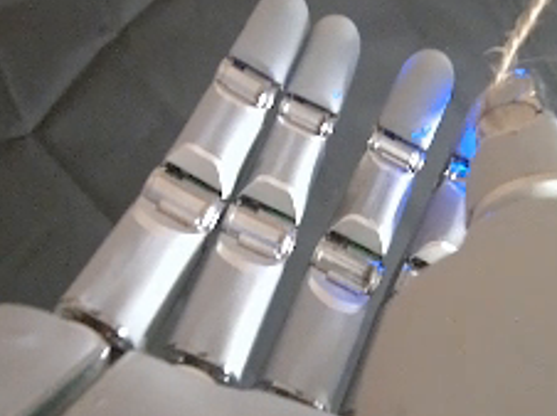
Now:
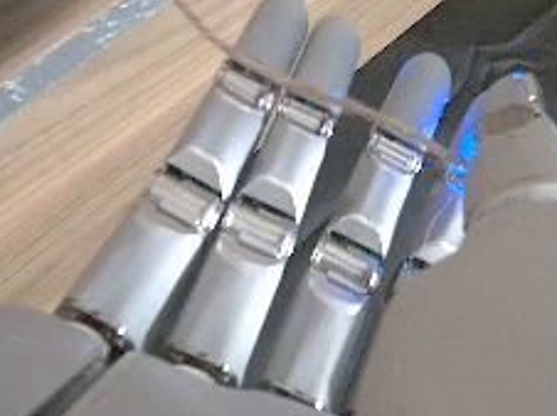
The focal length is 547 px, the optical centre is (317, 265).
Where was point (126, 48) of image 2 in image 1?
out of view
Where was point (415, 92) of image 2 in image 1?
moved
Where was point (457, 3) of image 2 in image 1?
out of view
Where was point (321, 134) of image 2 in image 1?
moved
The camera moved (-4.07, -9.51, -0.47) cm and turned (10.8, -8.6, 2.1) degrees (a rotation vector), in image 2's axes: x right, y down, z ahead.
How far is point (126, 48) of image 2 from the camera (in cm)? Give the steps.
Match in image 1: out of view, so can't triangulate
Depth by eye ≈ 23.8 cm
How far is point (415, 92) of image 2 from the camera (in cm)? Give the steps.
Match in image 1: it moved, so can't triangulate
Depth by eye ≈ 13.2 cm
